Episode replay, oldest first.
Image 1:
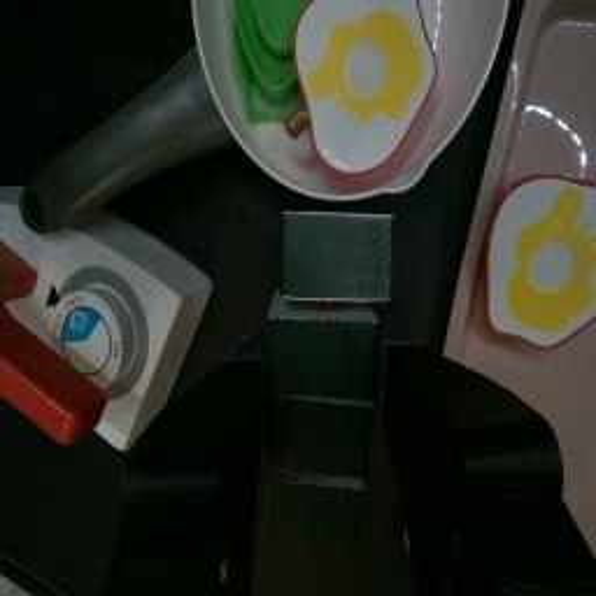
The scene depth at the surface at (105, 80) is seven inches.
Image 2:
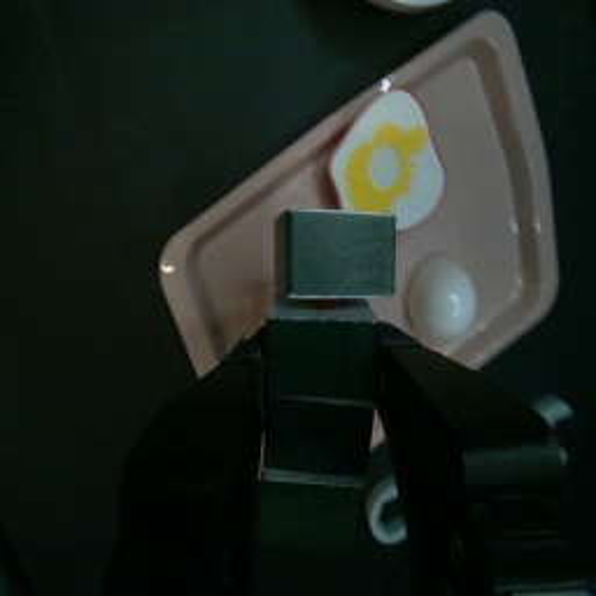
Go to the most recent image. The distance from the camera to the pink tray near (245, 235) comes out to eight inches.
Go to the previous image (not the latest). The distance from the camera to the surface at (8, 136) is eight inches.
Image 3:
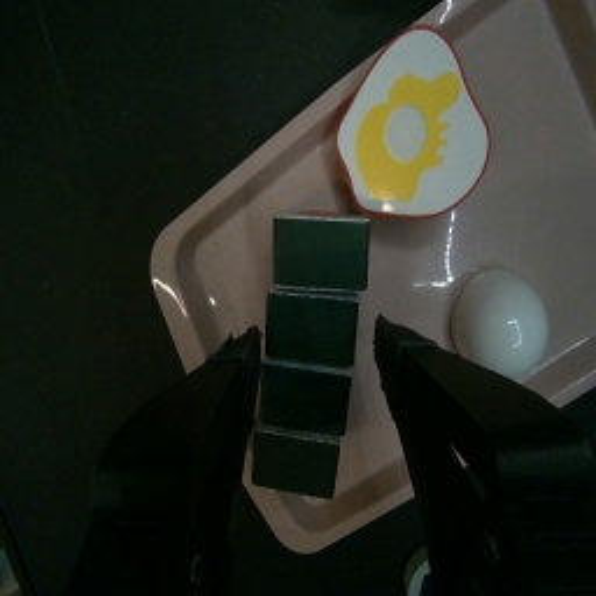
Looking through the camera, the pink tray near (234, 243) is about seven inches away.
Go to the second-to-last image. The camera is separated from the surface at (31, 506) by nine inches.
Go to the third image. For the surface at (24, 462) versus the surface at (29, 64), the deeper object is the surface at (24, 462).
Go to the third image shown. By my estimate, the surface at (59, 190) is seven inches from the camera.
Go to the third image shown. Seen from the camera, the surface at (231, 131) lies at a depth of seven inches.
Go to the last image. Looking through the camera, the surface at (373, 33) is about seven inches away.
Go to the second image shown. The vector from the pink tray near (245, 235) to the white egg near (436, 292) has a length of five inches.
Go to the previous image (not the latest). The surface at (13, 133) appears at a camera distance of seven inches.
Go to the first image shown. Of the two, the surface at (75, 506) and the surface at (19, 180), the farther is the surface at (75, 506).
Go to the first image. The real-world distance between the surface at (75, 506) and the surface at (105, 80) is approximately eight inches.
